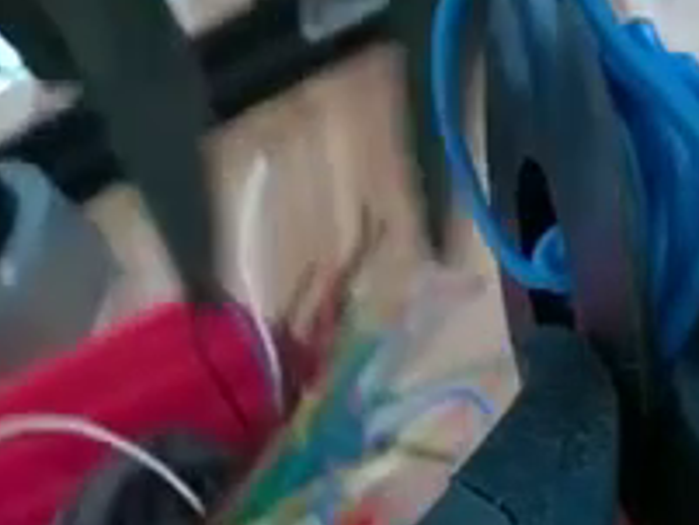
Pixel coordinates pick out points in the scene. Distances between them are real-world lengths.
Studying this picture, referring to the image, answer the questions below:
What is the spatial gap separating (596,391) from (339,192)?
46.3 cm

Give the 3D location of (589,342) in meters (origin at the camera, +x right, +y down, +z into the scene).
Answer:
(0.022, 0.007, 0.103)

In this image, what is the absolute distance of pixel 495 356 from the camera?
432mm

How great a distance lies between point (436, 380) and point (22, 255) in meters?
0.234

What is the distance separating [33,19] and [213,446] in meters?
0.227

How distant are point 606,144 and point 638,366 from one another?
0.85 inches

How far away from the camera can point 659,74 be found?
107 millimetres

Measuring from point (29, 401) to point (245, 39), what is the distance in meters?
0.309

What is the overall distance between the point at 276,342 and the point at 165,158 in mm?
226

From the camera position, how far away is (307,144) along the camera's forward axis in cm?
59.0

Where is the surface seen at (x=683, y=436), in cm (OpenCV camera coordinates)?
(2.5, 1.3, 8.2)

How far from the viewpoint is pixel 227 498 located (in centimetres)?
37.8

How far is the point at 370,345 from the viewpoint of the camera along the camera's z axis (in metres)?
0.370

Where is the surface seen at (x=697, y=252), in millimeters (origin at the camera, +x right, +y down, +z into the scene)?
(33, -1, 102)

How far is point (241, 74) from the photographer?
0.635 metres

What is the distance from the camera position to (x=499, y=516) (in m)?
0.069

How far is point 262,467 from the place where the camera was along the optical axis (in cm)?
37.1

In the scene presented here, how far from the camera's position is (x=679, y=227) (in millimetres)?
104
